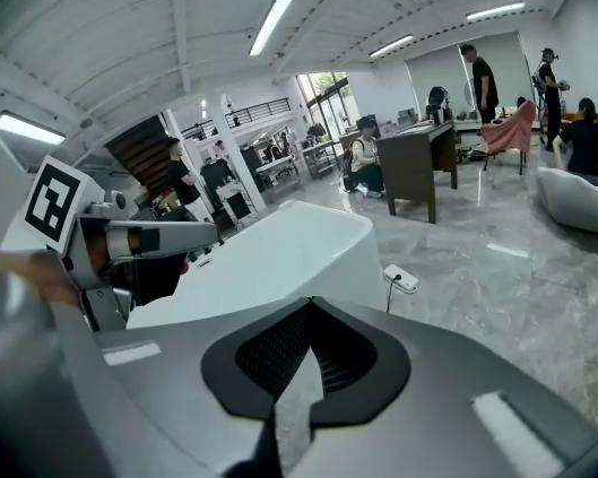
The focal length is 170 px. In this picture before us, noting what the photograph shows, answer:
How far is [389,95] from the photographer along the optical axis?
3713mm

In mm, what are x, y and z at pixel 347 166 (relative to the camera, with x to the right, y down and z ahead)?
(628, -935, 2039)

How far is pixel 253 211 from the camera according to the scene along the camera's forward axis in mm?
2979

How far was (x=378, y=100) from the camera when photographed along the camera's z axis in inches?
159.19

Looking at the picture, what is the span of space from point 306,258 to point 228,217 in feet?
8.32

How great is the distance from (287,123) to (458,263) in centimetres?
553.0

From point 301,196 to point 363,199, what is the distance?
1457 mm

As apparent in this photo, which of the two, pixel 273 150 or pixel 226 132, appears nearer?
pixel 226 132

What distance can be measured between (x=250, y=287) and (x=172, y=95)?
3494 millimetres

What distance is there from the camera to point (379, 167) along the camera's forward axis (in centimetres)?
172.1

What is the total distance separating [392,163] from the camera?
1.17m

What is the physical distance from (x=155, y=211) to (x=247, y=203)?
185.6 cm

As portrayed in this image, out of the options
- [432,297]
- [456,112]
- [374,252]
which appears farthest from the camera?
[456,112]

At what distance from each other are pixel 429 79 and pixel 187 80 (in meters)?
5.58

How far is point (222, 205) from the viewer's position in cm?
331.4

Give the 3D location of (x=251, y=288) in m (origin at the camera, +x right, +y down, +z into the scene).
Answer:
(-0.307, 0.324, 1.098)

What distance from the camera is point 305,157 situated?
3.71 metres

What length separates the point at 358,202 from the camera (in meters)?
2.03

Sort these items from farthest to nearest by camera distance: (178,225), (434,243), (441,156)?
(441,156) → (434,243) → (178,225)

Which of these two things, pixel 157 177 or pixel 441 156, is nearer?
pixel 441 156

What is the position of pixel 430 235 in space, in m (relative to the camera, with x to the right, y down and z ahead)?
(0.990, 0.000, 1.096)

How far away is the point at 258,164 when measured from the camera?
3.44 m

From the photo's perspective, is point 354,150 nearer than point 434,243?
No
